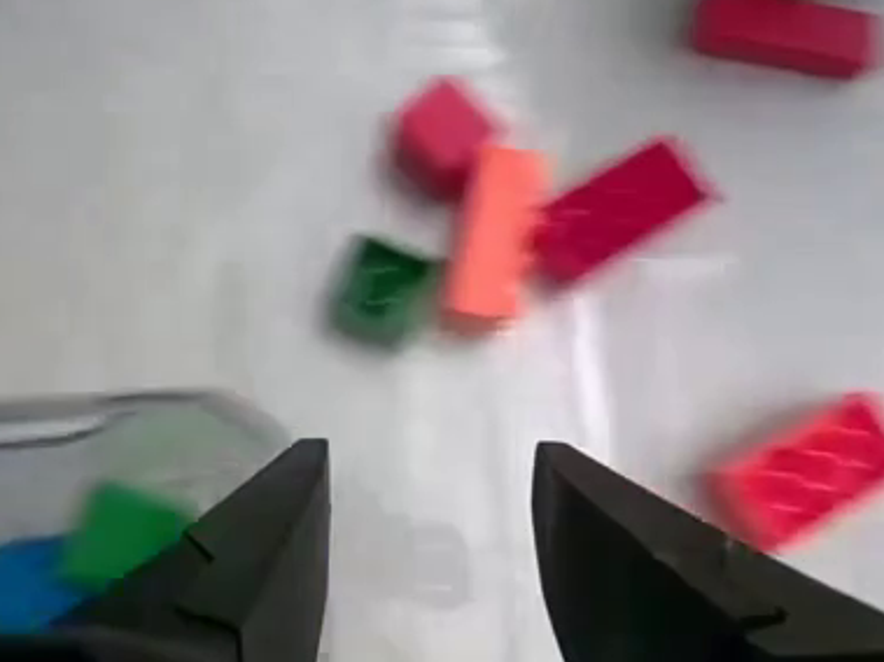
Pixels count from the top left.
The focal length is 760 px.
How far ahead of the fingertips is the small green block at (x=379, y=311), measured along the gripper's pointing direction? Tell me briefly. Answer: About 16 centimeters along the axis.
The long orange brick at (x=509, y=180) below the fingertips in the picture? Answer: No.
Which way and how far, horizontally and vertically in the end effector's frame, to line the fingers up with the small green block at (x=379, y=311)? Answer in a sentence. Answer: The sideways and vertical offset from the gripper's axis to the small green block at (x=379, y=311) is 1 centimeter to the left and 3 centimeters down.
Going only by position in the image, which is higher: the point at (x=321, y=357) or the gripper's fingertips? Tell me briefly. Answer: The point at (x=321, y=357) is higher in the image.
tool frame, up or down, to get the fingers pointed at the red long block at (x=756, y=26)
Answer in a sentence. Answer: In the gripper's frame, the vertical direction toward the red long block at (x=756, y=26) is up.
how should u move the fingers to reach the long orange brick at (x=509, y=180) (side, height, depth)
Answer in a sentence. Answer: Travel 4 centimeters to the right, 2 centimeters up and 17 centimeters forward.
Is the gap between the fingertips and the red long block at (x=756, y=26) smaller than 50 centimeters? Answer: yes
